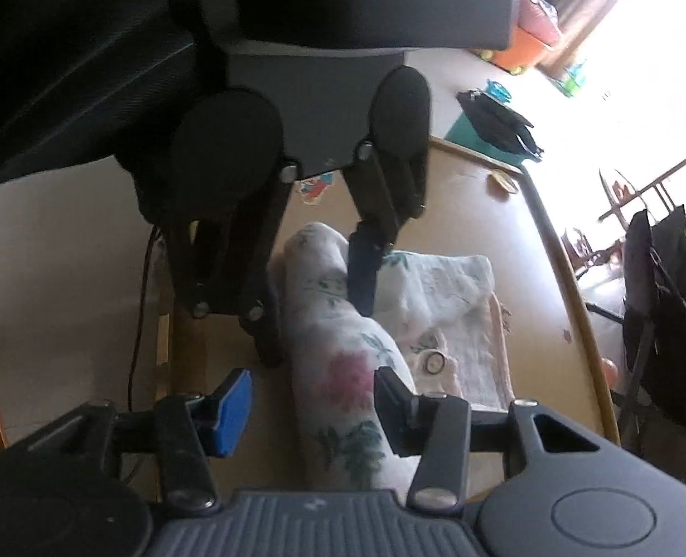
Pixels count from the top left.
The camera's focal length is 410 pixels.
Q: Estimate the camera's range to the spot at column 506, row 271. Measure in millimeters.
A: About 356 mm
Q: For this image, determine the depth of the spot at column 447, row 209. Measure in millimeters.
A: About 356 mm
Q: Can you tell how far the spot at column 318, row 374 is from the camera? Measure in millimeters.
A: About 195 mm
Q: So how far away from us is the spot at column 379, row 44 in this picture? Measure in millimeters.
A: About 82 mm
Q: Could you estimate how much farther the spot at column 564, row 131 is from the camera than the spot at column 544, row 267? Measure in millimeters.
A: About 1653 mm
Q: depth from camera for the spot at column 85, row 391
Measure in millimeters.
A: About 542 mm
